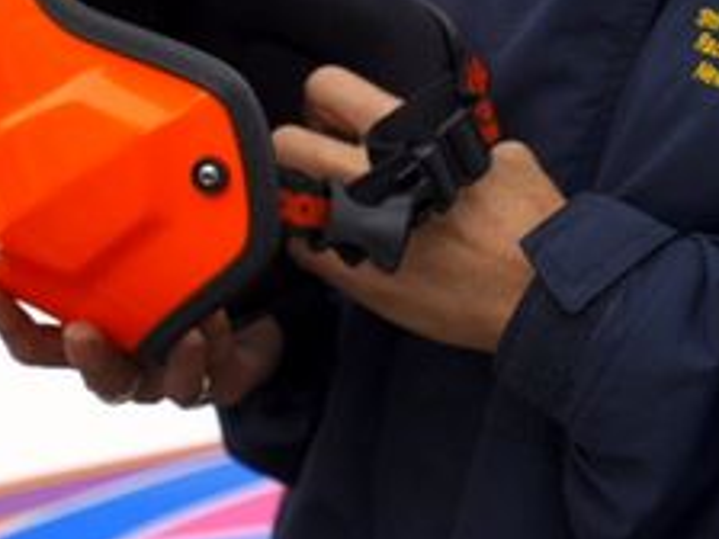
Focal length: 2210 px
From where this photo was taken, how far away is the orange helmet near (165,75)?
97.9cm
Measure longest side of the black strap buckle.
9.8cm
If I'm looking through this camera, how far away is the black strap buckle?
98.1cm
